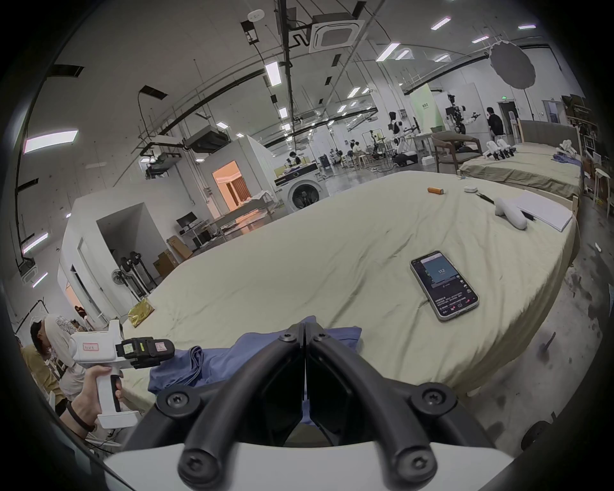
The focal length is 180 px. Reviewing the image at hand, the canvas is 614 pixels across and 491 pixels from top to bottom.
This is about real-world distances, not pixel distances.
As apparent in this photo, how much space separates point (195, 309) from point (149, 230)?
5998 millimetres

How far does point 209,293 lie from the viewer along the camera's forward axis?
0.592 m

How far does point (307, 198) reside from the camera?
2.366 meters

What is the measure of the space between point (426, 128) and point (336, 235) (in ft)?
19.174

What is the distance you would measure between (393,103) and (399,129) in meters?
2.709

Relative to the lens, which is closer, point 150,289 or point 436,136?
point 436,136

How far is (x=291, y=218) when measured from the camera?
1.078 meters

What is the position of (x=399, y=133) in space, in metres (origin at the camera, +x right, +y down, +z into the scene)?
(2.474, -3.007, 3.863)

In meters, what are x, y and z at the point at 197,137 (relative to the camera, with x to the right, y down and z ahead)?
(-3.562, -3.513, 4.529)

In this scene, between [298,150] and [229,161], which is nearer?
[229,161]

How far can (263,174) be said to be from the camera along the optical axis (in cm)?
664.0

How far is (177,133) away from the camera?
4.830 meters

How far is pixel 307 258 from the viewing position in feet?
1.771

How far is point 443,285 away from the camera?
237 mm

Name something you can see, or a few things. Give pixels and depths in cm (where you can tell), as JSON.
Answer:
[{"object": "shirt", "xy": [225, 358], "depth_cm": 29.5}, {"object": "phone", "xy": [442, 285], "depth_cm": 23.9}, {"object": "notebook", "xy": [544, 210]}]

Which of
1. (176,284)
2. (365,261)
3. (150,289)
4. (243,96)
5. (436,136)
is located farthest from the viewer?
(243,96)

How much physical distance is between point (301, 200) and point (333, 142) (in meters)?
6.657

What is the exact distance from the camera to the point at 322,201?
3.782ft
